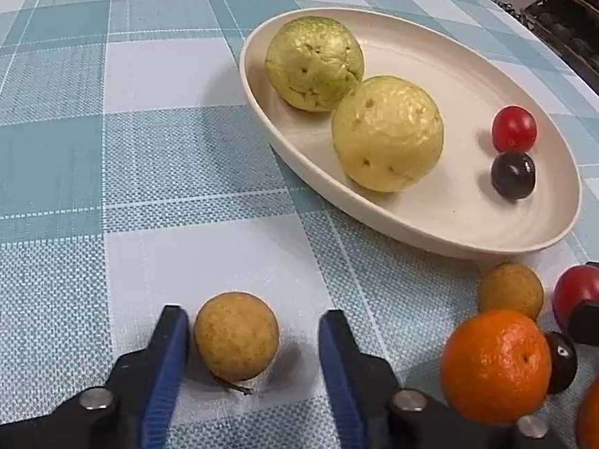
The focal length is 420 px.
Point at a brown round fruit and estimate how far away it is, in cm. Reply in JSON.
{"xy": [235, 334], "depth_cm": 12.3}
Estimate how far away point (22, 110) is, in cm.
19.7
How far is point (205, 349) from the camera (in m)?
0.126
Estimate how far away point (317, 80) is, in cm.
20.2
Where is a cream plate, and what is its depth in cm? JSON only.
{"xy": [524, 234], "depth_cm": 19.3}
